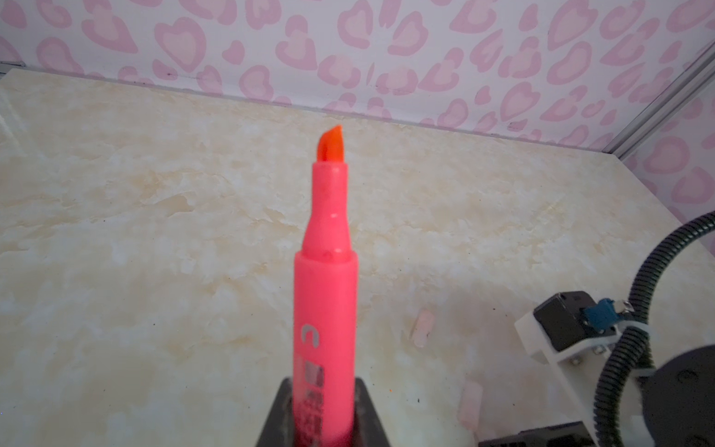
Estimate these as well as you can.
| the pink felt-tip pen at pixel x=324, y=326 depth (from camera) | 6.6 centimeters |
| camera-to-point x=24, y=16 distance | 37.4 centimeters |
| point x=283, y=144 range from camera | 44.9 centimeters |
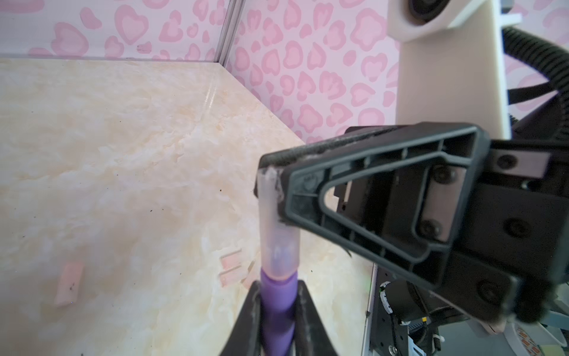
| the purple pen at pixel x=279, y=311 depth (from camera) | 7.3 centimeters |
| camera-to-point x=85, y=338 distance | 18.6 centimeters |
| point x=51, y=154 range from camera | 26.4 centimeters |
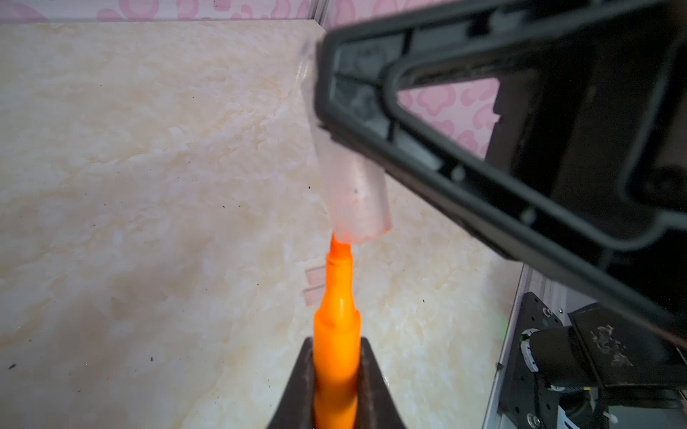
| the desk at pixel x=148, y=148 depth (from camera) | 28.2 centimeters |
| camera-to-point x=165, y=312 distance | 21.3 centimeters |
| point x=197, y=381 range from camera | 19.9 centimeters |
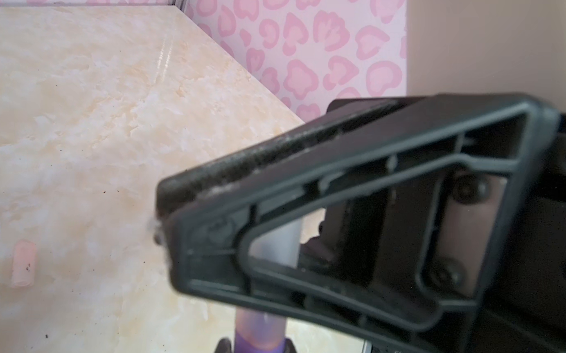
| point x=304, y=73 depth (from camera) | 69.8 centimeters |
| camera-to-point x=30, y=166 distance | 27.3 centimeters |
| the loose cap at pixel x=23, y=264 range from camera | 21.8 centimeters |
